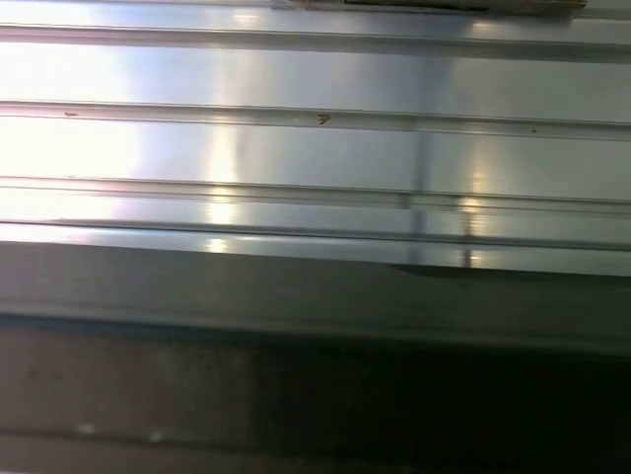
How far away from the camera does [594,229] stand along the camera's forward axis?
21.0cm

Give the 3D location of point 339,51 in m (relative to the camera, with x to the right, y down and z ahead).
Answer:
(0.014, -0.101, 0.207)

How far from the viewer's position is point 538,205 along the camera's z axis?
209mm

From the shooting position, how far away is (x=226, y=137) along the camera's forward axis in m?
0.211

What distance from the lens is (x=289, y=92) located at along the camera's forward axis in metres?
0.208

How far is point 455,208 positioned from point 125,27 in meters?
0.200

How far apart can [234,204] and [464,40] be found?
0.151 m

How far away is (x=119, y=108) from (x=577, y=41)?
0.803 feet

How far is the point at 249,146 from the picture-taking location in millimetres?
211

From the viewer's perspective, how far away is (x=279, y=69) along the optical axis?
0.207m

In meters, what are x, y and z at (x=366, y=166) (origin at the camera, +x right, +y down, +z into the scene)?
(0.028, -0.041, 0.210)

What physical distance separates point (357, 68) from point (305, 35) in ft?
0.108

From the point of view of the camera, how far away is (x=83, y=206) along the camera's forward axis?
0.715 ft

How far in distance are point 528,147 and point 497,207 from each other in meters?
0.035

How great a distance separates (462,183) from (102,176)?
0.637 feet

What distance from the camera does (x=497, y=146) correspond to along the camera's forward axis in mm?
207

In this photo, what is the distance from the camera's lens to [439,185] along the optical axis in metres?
0.209

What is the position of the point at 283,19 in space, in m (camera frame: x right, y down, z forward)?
(-0.016, -0.118, 0.205)
